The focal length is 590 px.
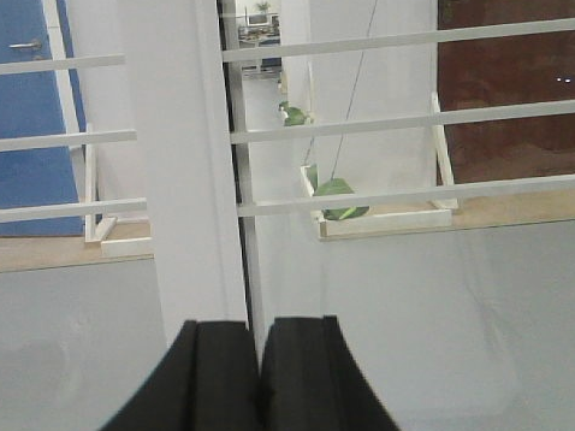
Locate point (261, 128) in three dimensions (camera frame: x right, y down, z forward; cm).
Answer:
(-2.4, -8.0, 54.4)

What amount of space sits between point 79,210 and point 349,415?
495 mm

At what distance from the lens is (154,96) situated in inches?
18.92

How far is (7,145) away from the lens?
1.744ft

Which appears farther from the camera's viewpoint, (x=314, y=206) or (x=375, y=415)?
(x=314, y=206)

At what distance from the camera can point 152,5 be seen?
46.1cm

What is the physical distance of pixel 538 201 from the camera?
543mm

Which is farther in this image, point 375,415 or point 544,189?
point 544,189

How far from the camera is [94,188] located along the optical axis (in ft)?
1.724

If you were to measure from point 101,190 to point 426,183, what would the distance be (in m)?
0.289

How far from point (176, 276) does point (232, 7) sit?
0.795ft

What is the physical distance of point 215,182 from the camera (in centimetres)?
51.1

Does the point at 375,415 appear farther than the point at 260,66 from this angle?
No

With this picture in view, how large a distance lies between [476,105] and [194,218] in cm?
25.9

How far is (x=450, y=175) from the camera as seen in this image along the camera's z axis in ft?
1.736

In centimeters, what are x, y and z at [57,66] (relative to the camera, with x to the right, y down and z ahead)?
(-20.6, -13.3, 52.3)

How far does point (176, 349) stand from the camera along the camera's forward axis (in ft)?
0.330

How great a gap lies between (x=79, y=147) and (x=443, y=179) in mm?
325

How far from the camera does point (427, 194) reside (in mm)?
532

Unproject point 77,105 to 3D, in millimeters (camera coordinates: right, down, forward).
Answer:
(-188, -99, 525)

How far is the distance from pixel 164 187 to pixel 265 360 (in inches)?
16.34
